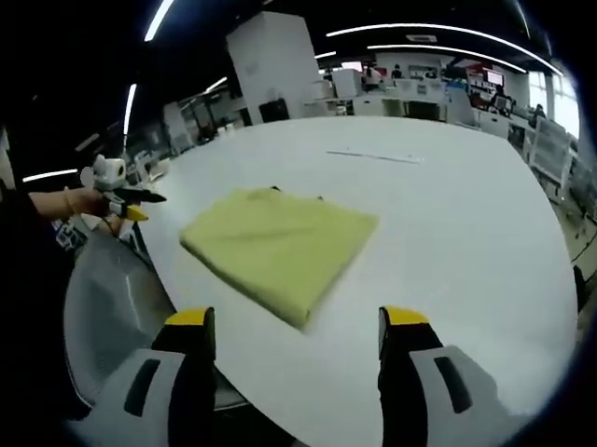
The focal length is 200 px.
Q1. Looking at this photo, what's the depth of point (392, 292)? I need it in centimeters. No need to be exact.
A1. 20

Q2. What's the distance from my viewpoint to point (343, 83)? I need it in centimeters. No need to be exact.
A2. 199

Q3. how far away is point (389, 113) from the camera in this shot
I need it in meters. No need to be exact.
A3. 2.02

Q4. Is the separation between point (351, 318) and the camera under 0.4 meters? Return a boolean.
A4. True

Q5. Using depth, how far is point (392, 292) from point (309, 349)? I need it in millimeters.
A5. 114

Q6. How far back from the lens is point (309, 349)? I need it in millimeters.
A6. 176

